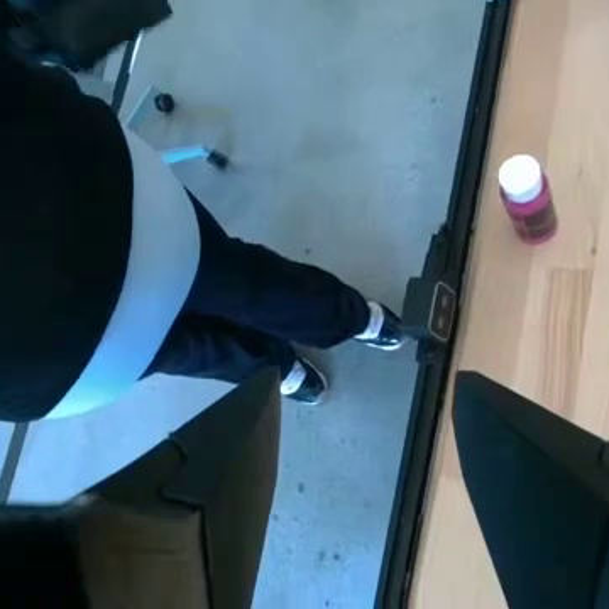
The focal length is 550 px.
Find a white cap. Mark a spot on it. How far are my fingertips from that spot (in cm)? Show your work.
Where the fingertips would meet: pixel (373, 394), depth ≈ 10.9 cm
White cap: pixel (520, 170), depth ≈ 37.2 cm
Forward = object depth − fingertip depth = 37.2 − 10.9 = 26.3 cm
Right of the fingertips ≈ 12.5 cm
Down from the fingertips ≈ -10.7 cm
Distance = √(forward² + right² + down²) = √(26.3² + 12.5² + (-10.7)²) = 31.0 cm
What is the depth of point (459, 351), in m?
0.46
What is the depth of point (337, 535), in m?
1.33
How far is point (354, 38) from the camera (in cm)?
168.0
